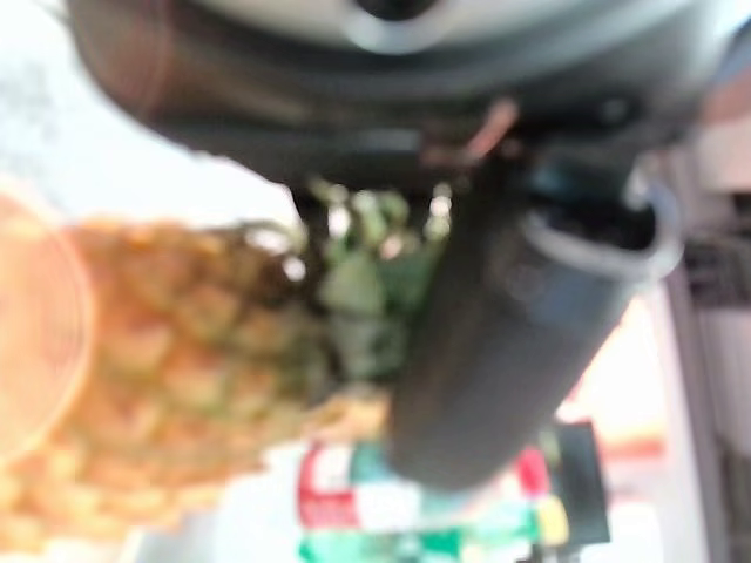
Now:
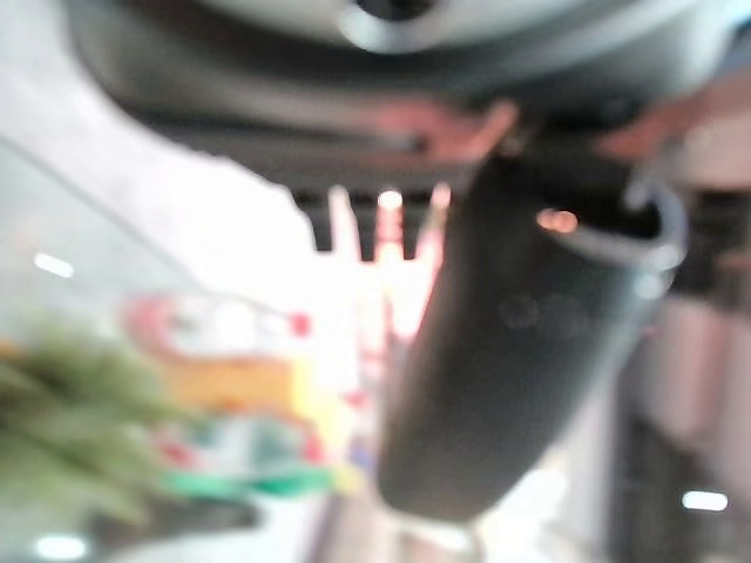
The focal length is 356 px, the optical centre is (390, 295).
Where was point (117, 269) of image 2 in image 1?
hidden
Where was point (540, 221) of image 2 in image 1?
moved
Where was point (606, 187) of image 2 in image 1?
on the gripper
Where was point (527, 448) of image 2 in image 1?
on the gripper
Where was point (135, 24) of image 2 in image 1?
on the gripper
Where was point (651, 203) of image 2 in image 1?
on the gripper
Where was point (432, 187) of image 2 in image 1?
moved
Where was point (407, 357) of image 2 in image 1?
moved
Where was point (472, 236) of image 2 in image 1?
on the gripper
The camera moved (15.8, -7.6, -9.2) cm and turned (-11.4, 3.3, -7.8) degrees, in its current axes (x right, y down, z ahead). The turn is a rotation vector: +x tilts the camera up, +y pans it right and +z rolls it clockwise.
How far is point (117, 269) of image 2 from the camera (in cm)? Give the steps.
In image 1: hidden, so can't triangulate
Estimated depth ~ 35.9 cm
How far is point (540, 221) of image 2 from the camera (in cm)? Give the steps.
In image 1: it moved, so can't triangulate
Estimated depth ~ 5.1 cm
